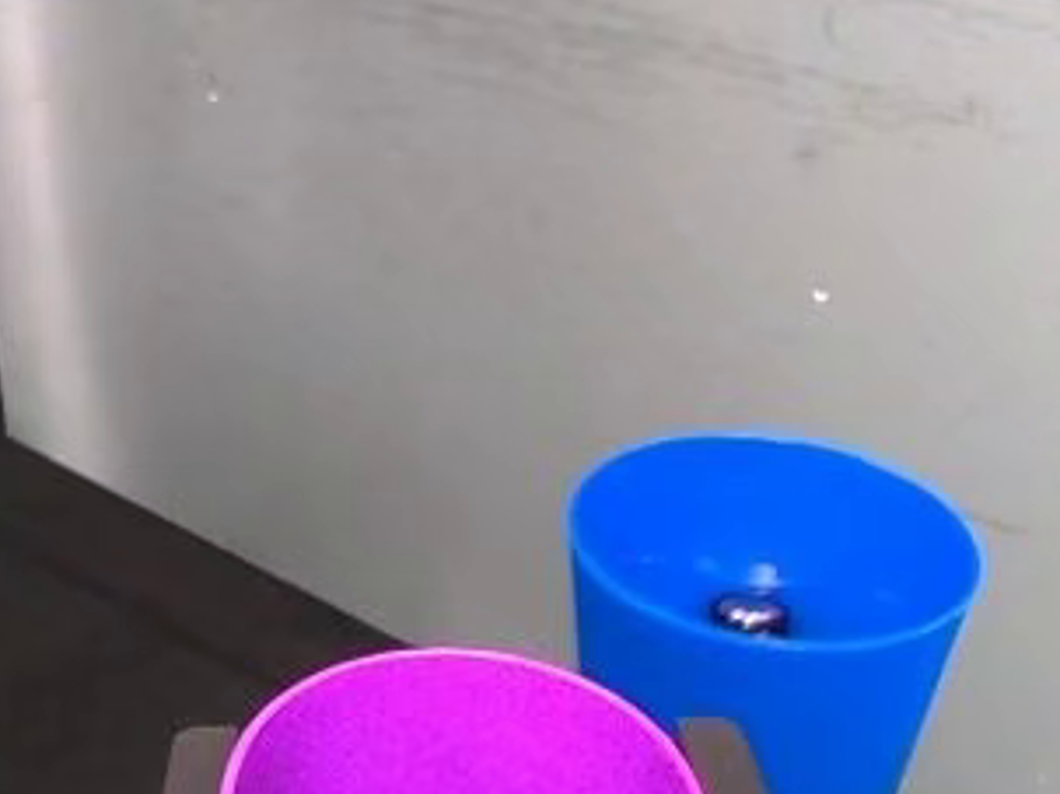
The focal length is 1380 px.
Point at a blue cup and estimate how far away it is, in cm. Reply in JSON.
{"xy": [813, 543], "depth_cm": 24.4}
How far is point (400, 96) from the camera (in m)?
0.782
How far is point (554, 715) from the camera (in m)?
0.162
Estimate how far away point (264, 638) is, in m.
0.477
